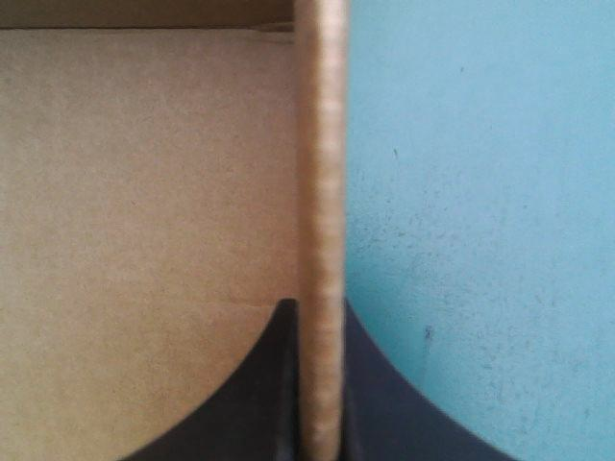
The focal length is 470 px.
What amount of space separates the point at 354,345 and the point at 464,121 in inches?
12.84

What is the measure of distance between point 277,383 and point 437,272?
0.301m

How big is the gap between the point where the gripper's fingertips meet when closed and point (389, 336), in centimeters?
25.1

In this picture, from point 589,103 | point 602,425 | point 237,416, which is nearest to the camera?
point 237,416

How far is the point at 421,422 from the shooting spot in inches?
2.72

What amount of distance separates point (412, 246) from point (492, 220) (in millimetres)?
62

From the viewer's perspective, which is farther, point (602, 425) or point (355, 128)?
point (355, 128)

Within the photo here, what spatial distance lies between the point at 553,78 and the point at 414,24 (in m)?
0.120

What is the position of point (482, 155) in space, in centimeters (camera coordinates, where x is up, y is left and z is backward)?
(4.2, -13.9, -37.5)

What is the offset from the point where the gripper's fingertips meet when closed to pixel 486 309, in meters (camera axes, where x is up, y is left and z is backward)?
(-0.042, -0.130, -0.226)

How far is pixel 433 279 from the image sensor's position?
1.183 feet

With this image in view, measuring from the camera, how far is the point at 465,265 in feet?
1.176

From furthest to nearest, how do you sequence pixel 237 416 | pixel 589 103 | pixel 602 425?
1. pixel 589 103
2. pixel 602 425
3. pixel 237 416

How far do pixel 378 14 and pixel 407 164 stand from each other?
13.9 cm

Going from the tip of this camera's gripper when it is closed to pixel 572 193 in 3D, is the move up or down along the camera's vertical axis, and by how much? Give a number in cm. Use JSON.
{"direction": "up", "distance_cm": 4.3}

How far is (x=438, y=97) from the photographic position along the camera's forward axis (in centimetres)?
39.2

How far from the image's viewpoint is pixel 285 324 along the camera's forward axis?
10.2 cm

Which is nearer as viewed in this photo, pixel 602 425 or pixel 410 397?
pixel 410 397

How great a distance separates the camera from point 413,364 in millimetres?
349

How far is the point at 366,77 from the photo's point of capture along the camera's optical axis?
40.8 cm

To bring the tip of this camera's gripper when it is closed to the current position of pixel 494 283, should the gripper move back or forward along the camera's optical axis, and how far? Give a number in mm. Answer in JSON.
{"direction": "forward", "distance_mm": 229}

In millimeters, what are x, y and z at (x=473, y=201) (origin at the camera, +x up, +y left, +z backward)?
(5, -129, -368)

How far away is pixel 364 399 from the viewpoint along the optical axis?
7.6 cm

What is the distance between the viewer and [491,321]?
346 mm

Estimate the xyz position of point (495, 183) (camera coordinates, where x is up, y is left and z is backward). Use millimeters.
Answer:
(19, -146, -368)

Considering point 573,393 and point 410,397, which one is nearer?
point 410,397

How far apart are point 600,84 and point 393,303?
0.761 ft
